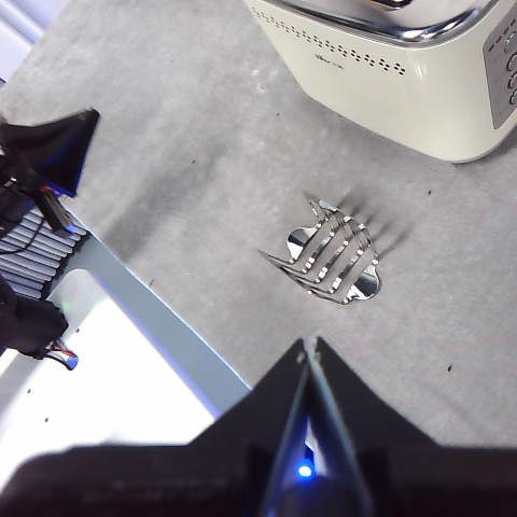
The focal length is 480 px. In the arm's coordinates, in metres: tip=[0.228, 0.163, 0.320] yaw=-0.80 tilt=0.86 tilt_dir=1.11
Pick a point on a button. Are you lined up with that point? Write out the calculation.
Button: at (513, 81)
Spot straight below the gripper: (444, 446)
Error right in the image ≈ 0.087 m
Error up in the image ≈ 0.253 m
Image right, in the arm's axes = (cos(yaw), sin(yaw)) = (cos(-0.80), sin(-0.80)) = (0.697, -0.717)
Image up, in the arm's axes = (-sin(yaw), cos(yaw)) = (0.717, 0.697)
Move = error right × image right + error up × image up = 0.087 × (0.697, -0.717) + 0.253 × (0.717, 0.697) = (0.242, 0.114) m
New position = tip + move = (0.228, 0.163) + (0.242, 0.114) = (0.470, 0.277) m
Length of the move = √(0.242² + 0.114²) = 0.268 m
Lined up (within 0.02 m)? 0.268 ≥ 0.02, so no
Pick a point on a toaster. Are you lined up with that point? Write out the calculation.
Toaster: at (438, 75)
Spot straight below the gripper: (444, 446)
Error right in the image ≈ 0.035 m
Error up in the image ≈ 0.227 m
Image right, in the arm's axes = (cos(yaw), sin(yaw)) = (cos(-0.80), sin(-0.80)) = (0.697, -0.717)
Image up, in the arm's axes = (-sin(yaw), cos(yaw)) = (0.717, 0.697)
Move = error right × image right + error up × image up = 0.035 × (0.697, -0.717) + 0.227 × (0.717, 0.697) = (0.187, 0.133) m
New position = tip + move = (0.228, 0.163) + (0.187, 0.133) = (0.415, 0.296) m
Length of the move = √(0.187² + 0.133²) = 0.229 m
Lined up (within 0.02 m)? 0.229 ≥ 0.02, so no
